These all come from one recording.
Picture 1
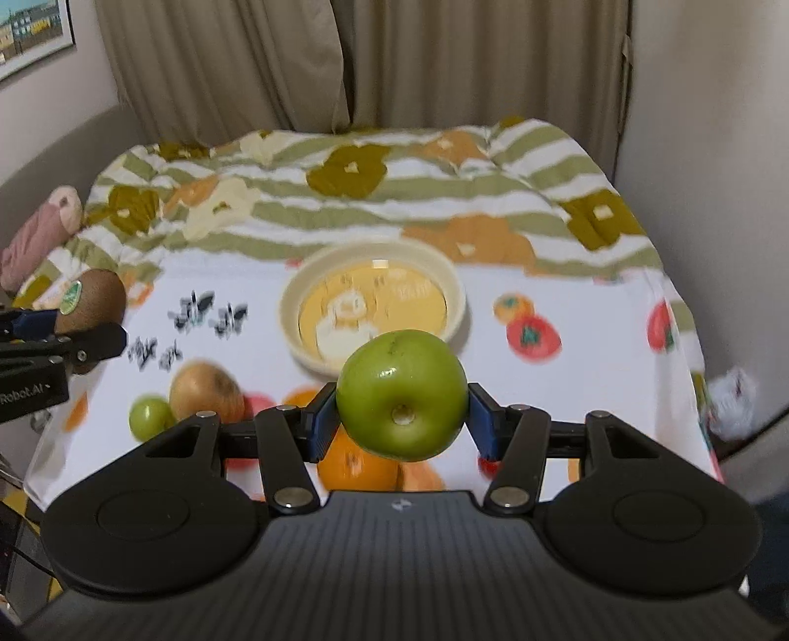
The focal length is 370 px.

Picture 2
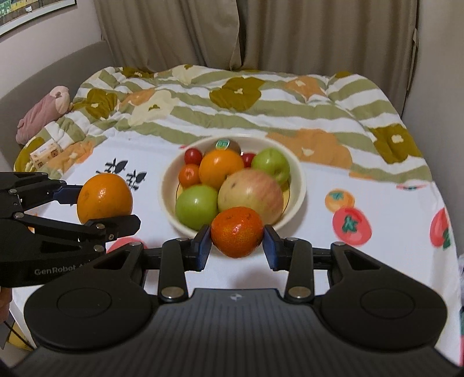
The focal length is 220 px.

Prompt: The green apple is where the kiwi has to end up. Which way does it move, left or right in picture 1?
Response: right

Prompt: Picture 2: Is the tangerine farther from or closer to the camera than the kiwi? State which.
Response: closer

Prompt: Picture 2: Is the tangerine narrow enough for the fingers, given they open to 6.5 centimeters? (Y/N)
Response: Y

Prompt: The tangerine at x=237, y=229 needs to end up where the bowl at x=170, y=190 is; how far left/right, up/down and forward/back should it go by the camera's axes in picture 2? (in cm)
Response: left: 9.2 centimeters, up: 1.3 centimeters, forward: 16.9 centimeters

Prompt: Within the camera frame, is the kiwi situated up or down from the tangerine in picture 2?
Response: up

